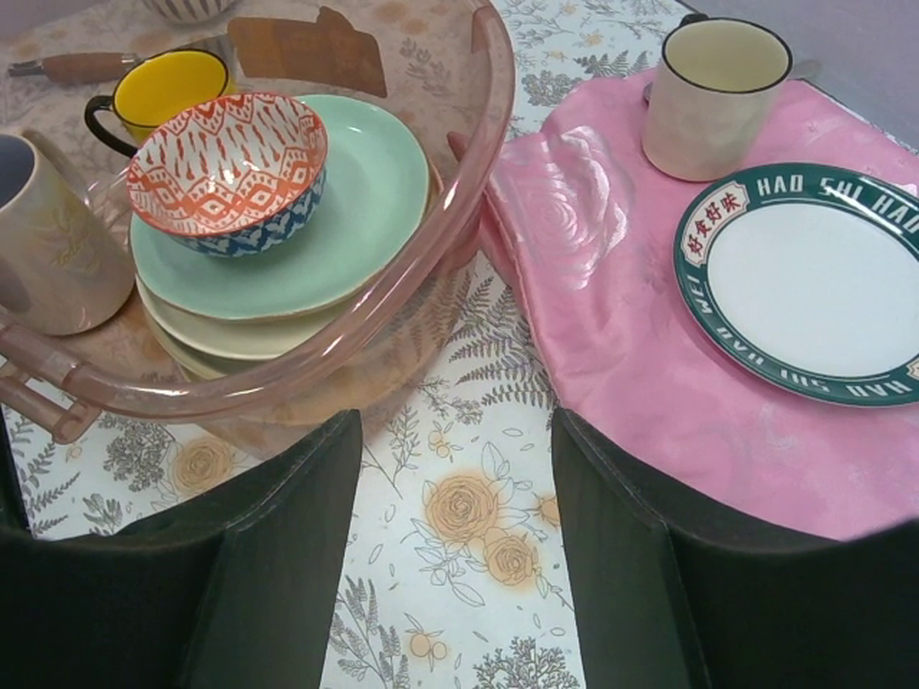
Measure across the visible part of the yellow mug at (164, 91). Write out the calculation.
Real size ≈ 12.0 cm
Opposite edges: (94, 135), (220, 57)
Size in pixels = √((220 - 94)² + (135 - 57)²) = 148 px
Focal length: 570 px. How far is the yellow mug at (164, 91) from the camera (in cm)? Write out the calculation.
Distance = focal length × real size / size in pixels = 570 × 12.0 / 148 = 46.2 cm
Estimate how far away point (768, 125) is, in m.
0.467
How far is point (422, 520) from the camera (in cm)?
33.7
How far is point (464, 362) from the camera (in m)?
0.388
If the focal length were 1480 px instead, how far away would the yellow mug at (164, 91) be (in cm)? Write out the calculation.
Distance = focal length × real size / size in pixels = 1480 × 12.0 / 148 = 120.0 cm
